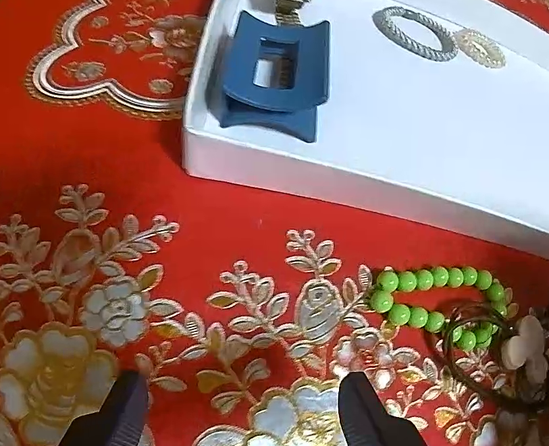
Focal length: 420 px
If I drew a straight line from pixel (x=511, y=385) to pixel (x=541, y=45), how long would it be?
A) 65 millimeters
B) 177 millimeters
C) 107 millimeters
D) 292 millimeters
D)
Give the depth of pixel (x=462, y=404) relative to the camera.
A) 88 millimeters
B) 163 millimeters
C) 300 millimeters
B)
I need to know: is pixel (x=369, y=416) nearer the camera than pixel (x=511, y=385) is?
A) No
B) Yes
B)
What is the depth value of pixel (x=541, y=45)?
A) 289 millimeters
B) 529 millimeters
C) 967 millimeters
A)
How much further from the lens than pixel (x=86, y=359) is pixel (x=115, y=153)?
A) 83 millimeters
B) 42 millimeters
B)
